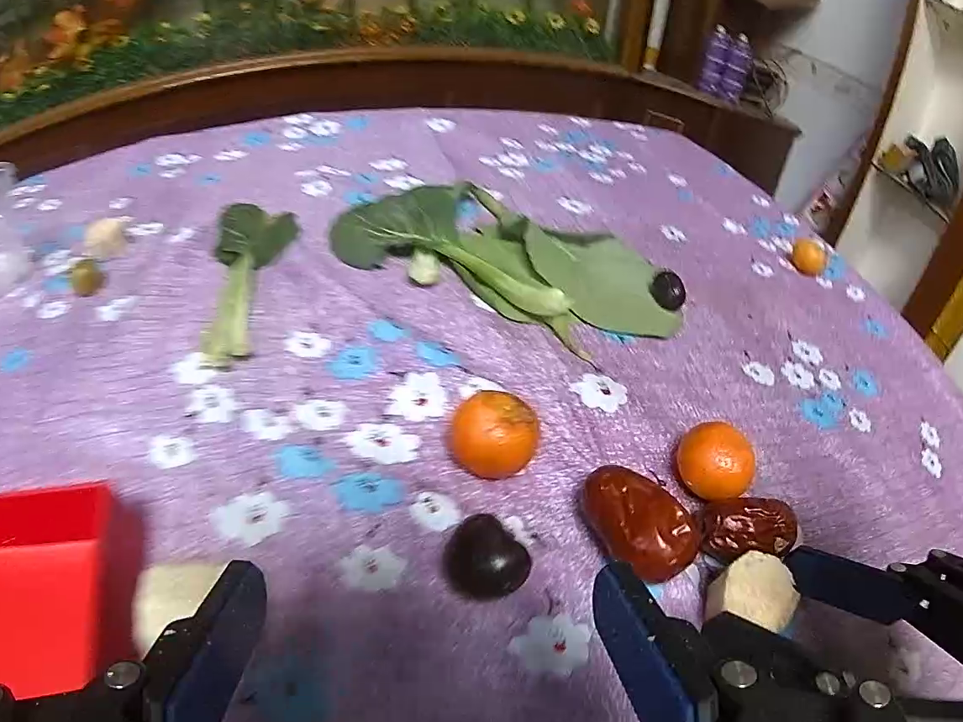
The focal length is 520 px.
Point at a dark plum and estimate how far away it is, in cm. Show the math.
Pixel: (486, 555)
Edges: (452, 530), (513, 592)
Span in the image = sqrt((513 - 452)**2 + (592 - 530)**2) = 87 px
Physical span ~ 2.8 cm
Depth = focal length * physical span / span in the image = 520 * 2.8 / 87 = 16.7 cm
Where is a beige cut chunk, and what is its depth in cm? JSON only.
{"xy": [172, 602], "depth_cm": 12.6}
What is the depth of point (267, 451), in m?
0.196
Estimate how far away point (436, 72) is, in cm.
97.9
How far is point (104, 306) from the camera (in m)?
0.256
